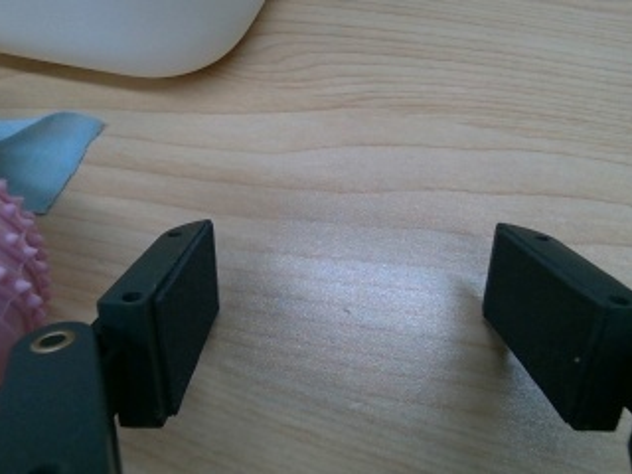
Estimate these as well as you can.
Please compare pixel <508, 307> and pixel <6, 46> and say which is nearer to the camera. pixel <508, 307>
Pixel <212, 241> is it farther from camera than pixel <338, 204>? no
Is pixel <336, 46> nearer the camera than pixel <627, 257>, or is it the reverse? pixel <627, 257>
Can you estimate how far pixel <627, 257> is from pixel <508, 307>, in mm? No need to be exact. approx. 52 mm
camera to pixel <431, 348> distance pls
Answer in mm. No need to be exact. approx. 100 mm
